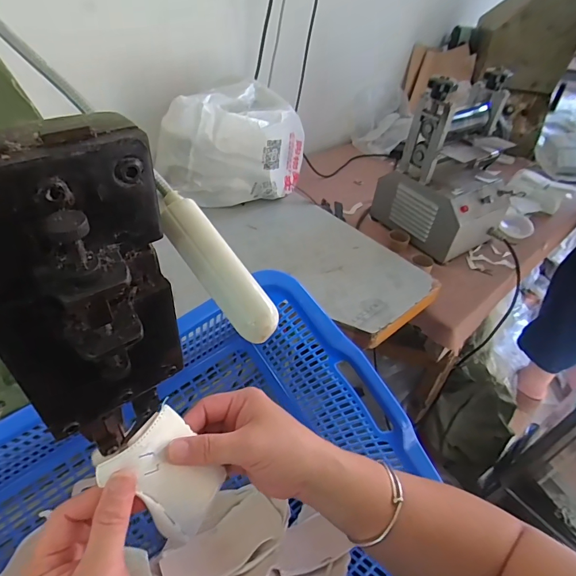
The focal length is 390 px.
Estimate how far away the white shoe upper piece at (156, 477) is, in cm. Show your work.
Edge pixels: (97, 450), (178, 542)
Actual span ≈ 8.8 cm
Apparent span = √((178 - 97)² + (542 - 450)²) = 123 px
Depth = focal length × actual span / apparent span = 390 × 8.8 / 123 = 27.9 cm
